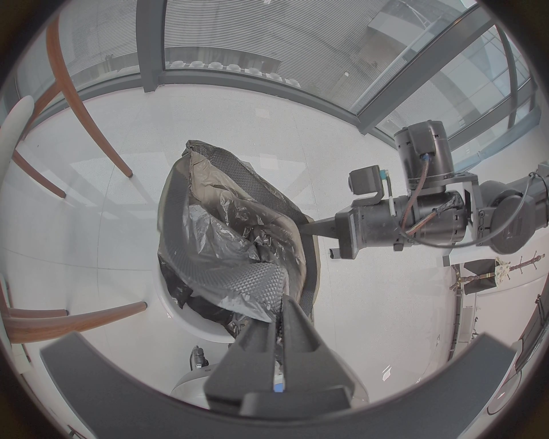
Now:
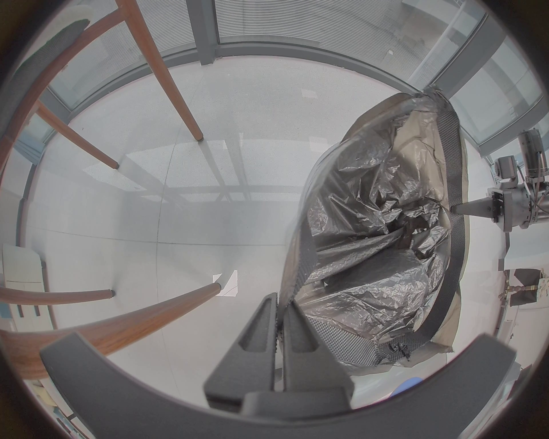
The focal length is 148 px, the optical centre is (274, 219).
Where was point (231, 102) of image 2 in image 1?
[160, 137]
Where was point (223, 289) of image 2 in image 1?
[149, 307]
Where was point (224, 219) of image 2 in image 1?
[147, 248]
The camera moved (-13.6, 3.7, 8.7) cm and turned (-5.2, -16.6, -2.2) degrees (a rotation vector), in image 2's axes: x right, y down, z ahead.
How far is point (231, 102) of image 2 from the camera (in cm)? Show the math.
In image 1: (160, 137)
Lens distortion: too large to triangulate
Depth by eye ≈ 42.5 cm
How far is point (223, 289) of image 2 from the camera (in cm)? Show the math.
In image 1: (149, 307)
Lens distortion: too large to triangulate
Depth by eye ≈ 32.4 cm
